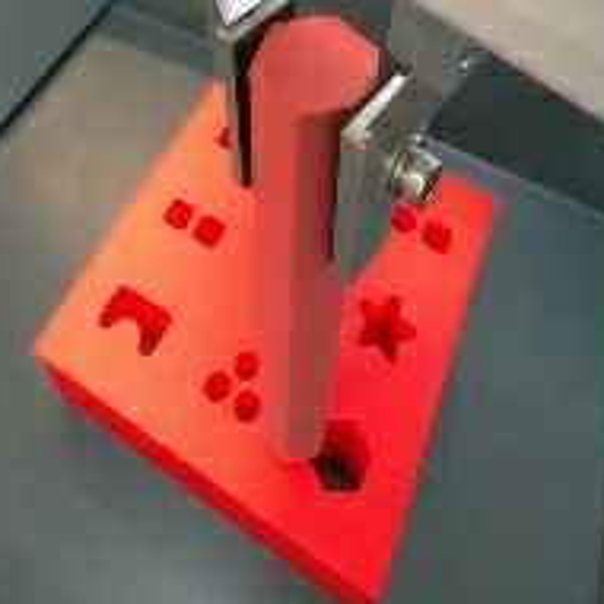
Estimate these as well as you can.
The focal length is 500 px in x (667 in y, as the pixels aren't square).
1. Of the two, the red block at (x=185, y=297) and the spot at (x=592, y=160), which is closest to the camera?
red block at (x=185, y=297)
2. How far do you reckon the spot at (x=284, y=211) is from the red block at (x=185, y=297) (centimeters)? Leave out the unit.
19.3
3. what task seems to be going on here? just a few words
inserting a peg into a matching hole
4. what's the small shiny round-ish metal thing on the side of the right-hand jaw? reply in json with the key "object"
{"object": "bolt"}
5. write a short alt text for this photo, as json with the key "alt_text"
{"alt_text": "a gripper holding a red hexagonal peg over a red board with shaped holes, on a grey surface"}
